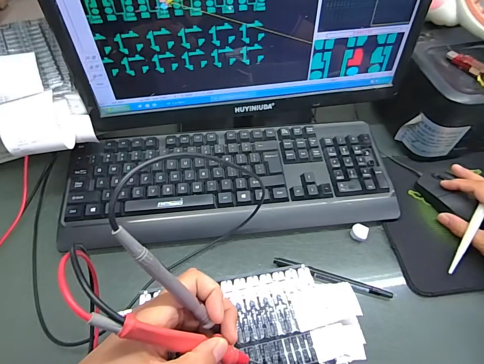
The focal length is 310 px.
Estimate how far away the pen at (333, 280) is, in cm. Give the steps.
Edge pixels: (273, 260), (392, 297)
Physical size parallel to the image plane ≈ 14.9 cm
Size in the image = √((392 - 273)² + (297 - 260)²) = 125 px
Distance = focal length × physical size / size in the image = 310 × 14.9 / 125 = 37.0 cm
